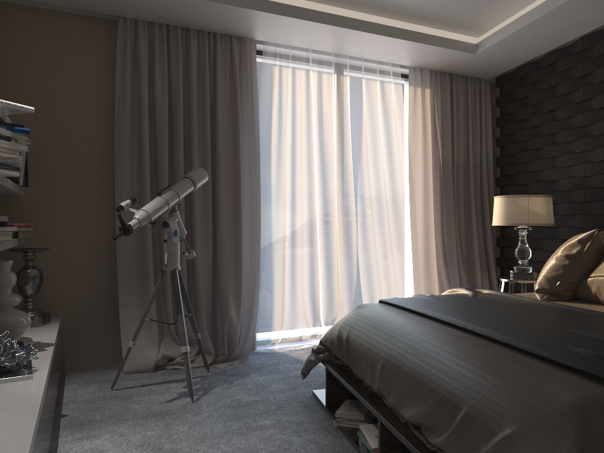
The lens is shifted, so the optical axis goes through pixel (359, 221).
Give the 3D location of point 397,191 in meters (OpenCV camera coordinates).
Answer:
(0.35, -0.27, 4.80)

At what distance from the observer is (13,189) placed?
2987 mm

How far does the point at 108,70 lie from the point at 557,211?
367cm

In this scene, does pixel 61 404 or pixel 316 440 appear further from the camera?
pixel 61 404

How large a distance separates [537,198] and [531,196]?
46mm

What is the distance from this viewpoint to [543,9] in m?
3.66

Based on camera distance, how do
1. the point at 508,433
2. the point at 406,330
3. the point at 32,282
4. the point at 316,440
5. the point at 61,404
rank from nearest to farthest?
the point at 508,433 → the point at 406,330 → the point at 316,440 → the point at 61,404 → the point at 32,282

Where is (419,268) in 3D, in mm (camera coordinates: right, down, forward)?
(565, 440, 4889)

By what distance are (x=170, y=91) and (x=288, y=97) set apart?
923 millimetres

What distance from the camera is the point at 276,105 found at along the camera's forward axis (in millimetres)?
4283

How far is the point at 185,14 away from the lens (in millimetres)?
3652

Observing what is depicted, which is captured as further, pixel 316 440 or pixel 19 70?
pixel 19 70

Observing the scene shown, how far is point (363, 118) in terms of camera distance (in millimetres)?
4609

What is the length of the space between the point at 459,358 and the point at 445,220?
10.8ft

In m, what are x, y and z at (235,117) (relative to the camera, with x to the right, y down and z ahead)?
(-0.95, -0.80, 4.01)

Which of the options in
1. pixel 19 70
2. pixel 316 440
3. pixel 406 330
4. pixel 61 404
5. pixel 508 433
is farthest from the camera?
pixel 19 70

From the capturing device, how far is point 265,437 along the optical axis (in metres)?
2.48

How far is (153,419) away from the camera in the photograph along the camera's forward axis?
271cm

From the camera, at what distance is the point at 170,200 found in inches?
125

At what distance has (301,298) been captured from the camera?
4.34 m

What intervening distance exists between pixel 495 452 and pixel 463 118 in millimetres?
4133

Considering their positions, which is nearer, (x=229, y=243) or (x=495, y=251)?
(x=229, y=243)

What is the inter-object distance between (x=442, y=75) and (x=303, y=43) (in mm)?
1485
